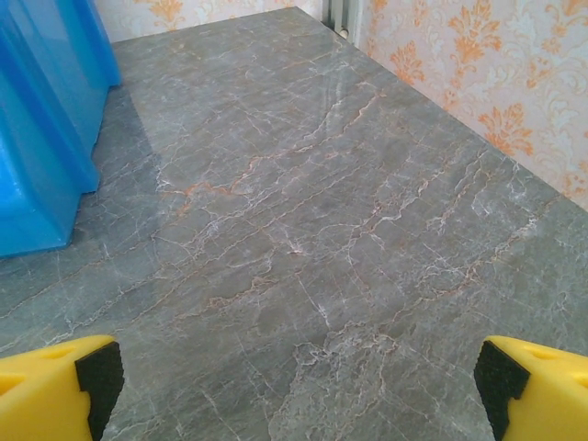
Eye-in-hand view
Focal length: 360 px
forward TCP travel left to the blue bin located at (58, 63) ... 15.9 cm
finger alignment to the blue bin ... left 14.1 cm, up 6.2 cm
